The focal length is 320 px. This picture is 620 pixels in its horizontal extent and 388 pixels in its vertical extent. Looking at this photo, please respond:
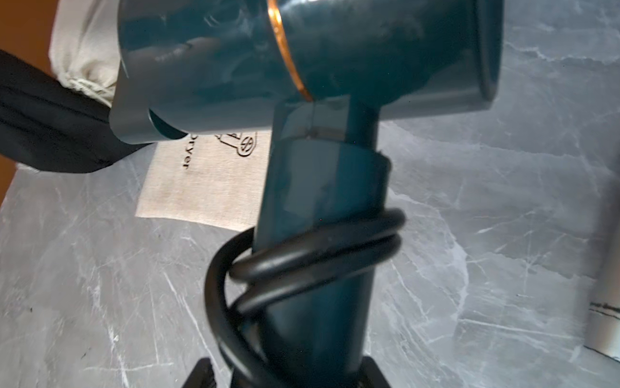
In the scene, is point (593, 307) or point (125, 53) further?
point (593, 307)

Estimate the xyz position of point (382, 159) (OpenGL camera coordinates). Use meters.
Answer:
(0.017, 0.008, -0.077)

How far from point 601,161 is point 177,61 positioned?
0.943 ft

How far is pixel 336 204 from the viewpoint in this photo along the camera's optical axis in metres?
0.072

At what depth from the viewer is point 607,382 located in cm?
21.0

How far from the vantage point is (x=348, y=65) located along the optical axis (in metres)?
0.072

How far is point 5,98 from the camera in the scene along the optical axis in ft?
1.026

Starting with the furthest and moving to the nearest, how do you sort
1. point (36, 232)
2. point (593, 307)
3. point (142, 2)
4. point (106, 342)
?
point (36, 232) → point (106, 342) → point (593, 307) → point (142, 2)

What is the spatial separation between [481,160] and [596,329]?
12.5 centimetres

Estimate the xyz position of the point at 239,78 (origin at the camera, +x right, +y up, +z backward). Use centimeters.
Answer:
(-1.9, 2.9, -8.4)

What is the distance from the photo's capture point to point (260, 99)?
0.086 metres

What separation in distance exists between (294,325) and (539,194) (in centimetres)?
25.2

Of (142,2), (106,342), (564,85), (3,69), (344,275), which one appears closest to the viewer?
(344,275)

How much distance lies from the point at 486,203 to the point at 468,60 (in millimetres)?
225

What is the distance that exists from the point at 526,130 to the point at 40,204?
25.73 inches

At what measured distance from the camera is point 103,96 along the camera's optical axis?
0.369m

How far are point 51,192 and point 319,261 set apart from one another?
1.969ft

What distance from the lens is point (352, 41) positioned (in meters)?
0.068

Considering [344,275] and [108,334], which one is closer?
[344,275]

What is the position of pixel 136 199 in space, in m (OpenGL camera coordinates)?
(-0.231, -0.006, -0.411)

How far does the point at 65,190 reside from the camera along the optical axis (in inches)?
18.78

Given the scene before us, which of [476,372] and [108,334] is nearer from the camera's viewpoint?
[476,372]

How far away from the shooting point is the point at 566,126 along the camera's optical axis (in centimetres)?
25.7
